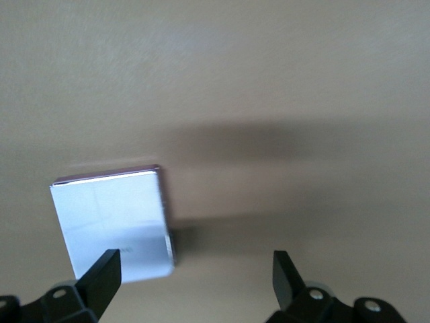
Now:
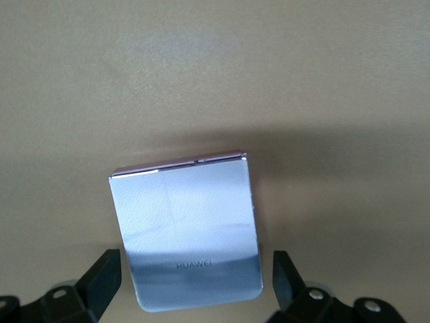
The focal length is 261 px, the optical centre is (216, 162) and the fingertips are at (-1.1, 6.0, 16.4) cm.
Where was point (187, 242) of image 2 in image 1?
[113, 234]
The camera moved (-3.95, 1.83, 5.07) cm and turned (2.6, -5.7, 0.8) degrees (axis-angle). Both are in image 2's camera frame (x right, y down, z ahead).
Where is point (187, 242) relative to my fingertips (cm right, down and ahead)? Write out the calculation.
Match in image 1: (113, 234)
Lens distortion: small
Corrected for the turn = (113, 234) rotated by (-2.6, 5.7, -0.8) degrees = (142, 246)
Parallax in x = 142 - 187 = -45 px
Pixels from centre = 142 - 216 = -74 px
Depth = (focal length × move right - pixels from centre × move ahead) / parallax = (261 × (-3.95) - (-74) × 5.07) / (-45) = (-1030.95 - (-375.18)) / (-45) = -655.77 / (-45) = 14.6 cm
Right of the camera = (x - centre x) × depth / focal length = (187 - 216) × 14.6 / 261 = -1.6 cm
Down from the camera = (y - centre y) × depth / focal length = (242 - 162) × 14.6 / 261 = 4.5 cm
Offset = (right, down, depth) - fingertips = (-1.6, 4.5, 14.6) - (-1.1, 6.0, 16.4) = (-0.5, -1.5, -1.8) cm
Between the fingers? maybe
